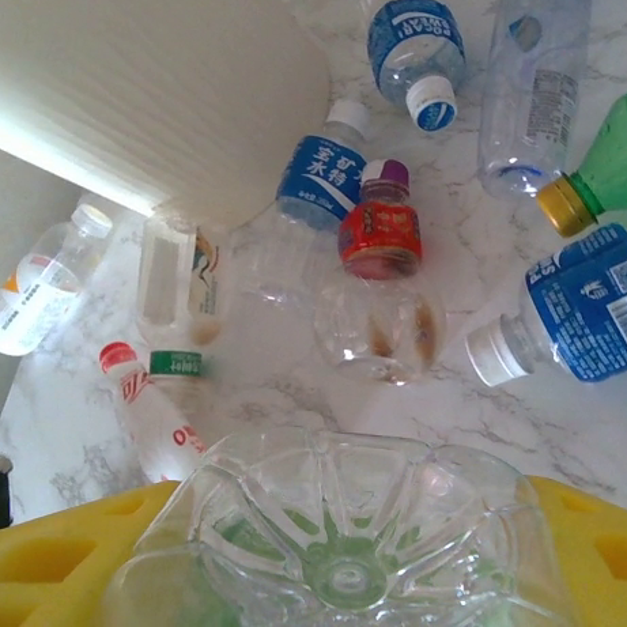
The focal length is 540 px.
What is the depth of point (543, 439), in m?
0.276
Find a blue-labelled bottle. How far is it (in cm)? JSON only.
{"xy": [414, 36], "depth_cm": 34.6}
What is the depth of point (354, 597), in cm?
8.4
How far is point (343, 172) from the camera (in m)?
0.359
